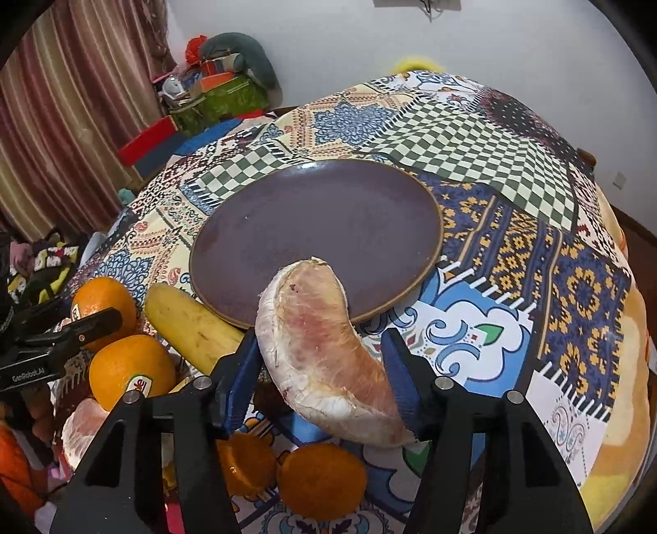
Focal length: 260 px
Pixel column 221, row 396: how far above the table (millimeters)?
Its height is 55 millimetres.
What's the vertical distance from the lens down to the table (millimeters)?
The camera is at 126 millimetres.
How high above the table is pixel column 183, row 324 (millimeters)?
It's 22 millimetres up.
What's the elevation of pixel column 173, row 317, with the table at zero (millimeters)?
Its height is 22 millimetres.
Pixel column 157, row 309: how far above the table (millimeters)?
Its height is 21 millimetres.
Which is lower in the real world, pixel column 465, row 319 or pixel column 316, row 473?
Pixel column 465, row 319 is lower.
